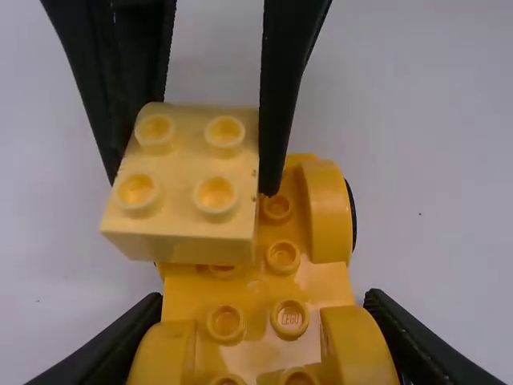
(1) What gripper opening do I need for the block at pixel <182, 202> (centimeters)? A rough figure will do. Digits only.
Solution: 3
